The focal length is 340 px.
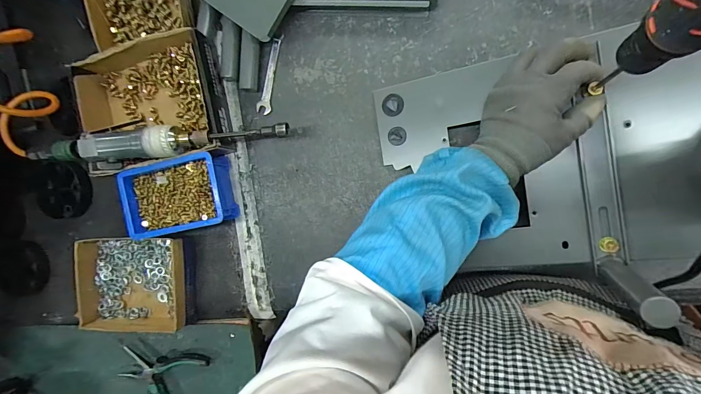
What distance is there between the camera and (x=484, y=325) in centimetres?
20.5

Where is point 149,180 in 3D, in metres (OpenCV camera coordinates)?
(-0.288, -0.023, 0.479)

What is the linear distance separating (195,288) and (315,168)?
0.834 feet

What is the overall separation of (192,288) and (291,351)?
34.6cm

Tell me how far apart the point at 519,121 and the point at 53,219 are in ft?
2.16

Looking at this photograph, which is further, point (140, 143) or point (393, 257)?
point (140, 143)

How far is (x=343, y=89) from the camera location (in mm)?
465

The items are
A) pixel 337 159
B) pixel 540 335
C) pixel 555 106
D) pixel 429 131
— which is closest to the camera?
pixel 540 335

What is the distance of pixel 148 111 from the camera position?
517mm

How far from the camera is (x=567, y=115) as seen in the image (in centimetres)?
33.3

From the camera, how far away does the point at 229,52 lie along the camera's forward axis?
18.93 inches

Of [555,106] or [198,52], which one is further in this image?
[198,52]

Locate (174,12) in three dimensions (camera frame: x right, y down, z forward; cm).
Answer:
(-26.7, -28.0, 50.7)

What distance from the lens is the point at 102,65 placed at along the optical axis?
505 mm

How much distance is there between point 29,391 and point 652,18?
37.41 inches

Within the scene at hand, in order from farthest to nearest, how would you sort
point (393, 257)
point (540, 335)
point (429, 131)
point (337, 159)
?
point (337, 159), point (429, 131), point (393, 257), point (540, 335)

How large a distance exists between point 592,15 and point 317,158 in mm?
384

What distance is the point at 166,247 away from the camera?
1.657 feet

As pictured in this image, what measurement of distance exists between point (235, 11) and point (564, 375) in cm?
50.7

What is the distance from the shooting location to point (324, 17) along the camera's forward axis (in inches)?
18.35

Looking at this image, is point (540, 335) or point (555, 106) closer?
point (540, 335)

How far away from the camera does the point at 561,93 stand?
12.37 inches

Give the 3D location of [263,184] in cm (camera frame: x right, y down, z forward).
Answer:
(-12.6, -1.9, 48.7)
